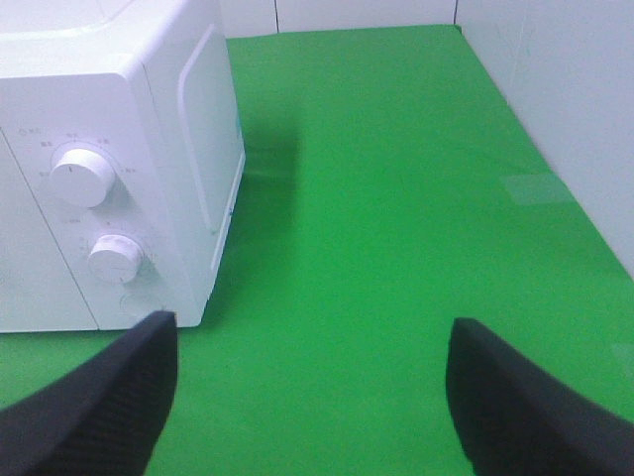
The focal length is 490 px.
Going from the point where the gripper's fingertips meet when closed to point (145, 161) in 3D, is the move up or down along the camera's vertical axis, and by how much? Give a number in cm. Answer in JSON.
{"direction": "up", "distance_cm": 7.1}

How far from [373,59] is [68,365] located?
0.731 metres

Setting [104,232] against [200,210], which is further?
[200,210]

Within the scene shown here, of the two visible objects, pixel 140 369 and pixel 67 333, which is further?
pixel 67 333

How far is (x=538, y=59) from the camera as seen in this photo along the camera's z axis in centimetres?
68.1

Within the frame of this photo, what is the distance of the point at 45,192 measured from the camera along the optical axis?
358mm

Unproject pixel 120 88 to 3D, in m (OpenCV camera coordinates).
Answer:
(-0.122, -0.081, 0.309)

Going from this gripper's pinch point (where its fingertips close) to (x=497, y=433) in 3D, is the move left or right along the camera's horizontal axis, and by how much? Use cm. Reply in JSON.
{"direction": "right", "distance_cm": 3.5}

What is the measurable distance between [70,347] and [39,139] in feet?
0.705

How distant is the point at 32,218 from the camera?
0.373m

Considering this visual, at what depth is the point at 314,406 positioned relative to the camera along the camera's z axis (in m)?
0.396

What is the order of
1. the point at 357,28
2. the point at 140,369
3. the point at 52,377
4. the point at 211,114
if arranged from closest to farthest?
1. the point at 140,369
2. the point at 52,377
3. the point at 211,114
4. the point at 357,28

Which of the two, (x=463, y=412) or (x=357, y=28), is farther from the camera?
(x=357, y=28)

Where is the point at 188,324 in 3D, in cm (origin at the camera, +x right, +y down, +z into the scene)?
(-11.6, 9.5, 44.7)

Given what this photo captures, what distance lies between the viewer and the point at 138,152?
0.338 m

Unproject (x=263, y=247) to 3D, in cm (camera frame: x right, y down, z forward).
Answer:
(-6.0, 3.1, 54.7)

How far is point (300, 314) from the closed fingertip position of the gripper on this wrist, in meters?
0.353

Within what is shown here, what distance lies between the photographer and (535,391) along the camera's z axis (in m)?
0.087

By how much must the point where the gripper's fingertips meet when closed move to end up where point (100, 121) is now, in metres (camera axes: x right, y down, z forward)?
(-0.140, -0.095, 0.202)

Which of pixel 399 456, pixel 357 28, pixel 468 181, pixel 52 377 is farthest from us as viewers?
pixel 357 28

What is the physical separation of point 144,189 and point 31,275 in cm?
14.0

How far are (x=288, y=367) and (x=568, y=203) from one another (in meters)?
0.373

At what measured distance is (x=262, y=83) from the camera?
0.883 m

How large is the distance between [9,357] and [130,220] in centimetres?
20.2

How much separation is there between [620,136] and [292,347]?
386 mm

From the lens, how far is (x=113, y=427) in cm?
8.1

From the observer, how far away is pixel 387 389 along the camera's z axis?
0.404 meters
